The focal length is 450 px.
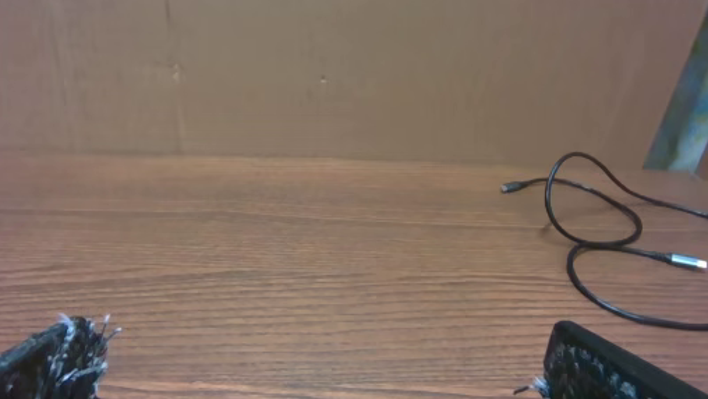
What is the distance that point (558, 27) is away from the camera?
1.899 ft

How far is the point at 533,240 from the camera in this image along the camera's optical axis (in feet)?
1.596

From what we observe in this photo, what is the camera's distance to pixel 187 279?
1.279 ft

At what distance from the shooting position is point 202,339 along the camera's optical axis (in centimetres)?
33.2

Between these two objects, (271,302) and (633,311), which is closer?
(271,302)

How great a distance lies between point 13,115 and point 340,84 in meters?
0.449

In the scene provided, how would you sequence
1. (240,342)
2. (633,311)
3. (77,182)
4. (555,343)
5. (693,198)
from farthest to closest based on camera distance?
1. (693,198)
2. (77,182)
3. (633,311)
4. (240,342)
5. (555,343)

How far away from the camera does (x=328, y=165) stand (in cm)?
62.2

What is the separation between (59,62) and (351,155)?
406 millimetres

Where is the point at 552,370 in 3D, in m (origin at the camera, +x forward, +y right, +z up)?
(0.097, 0.041, -0.035)

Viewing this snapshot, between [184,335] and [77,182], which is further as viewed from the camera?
[77,182]

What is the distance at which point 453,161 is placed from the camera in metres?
0.659

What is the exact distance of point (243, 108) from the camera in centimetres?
60.0

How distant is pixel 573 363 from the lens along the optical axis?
8.9 cm

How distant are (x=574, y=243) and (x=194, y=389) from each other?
0.394 m

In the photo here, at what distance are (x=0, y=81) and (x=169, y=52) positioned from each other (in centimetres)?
23.2

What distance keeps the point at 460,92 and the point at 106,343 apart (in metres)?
0.500

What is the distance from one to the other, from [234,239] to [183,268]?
6.2 centimetres

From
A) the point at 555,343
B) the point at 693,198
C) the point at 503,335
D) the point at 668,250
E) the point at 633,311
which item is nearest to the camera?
the point at 555,343

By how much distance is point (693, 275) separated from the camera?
452 mm

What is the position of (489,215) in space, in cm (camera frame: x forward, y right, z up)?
(52.6, 15.4, -1.7)

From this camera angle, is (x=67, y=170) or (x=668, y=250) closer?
(x=668, y=250)

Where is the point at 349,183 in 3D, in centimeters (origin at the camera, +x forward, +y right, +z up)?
(57.4, -0.7, 2.1)
